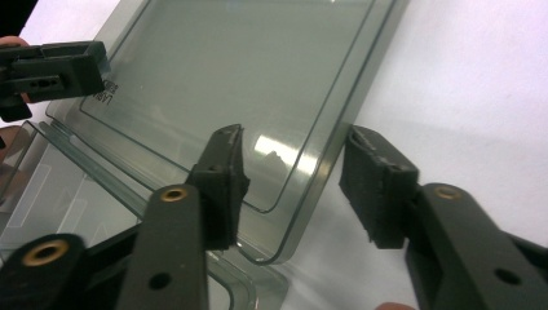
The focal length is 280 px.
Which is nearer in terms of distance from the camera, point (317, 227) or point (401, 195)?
point (401, 195)

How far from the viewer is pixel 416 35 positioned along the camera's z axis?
4.51 inches

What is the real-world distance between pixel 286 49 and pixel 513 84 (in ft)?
0.303

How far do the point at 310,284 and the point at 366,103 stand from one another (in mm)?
76

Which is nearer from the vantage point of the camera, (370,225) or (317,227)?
(370,225)

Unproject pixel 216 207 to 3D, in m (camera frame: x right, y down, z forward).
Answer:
(-0.015, 0.014, 0.073)

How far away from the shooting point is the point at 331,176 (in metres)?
0.106

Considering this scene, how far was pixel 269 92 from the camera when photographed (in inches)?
5.25

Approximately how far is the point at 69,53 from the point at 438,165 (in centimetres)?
22.6

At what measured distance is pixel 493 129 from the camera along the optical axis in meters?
0.094

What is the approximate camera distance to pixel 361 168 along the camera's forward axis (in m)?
0.083

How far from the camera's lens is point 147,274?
4.9 centimetres

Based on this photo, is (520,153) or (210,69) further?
(210,69)

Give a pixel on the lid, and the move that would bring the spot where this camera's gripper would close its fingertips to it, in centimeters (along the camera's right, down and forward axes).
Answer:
(259, 83), offset (-1.6, -4.4, 2.7)

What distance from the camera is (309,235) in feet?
0.376

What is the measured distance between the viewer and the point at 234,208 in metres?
0.078

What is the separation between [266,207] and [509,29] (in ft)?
0.358

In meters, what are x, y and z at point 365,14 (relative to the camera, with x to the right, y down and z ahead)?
(0.042, -0.064, 0.127)
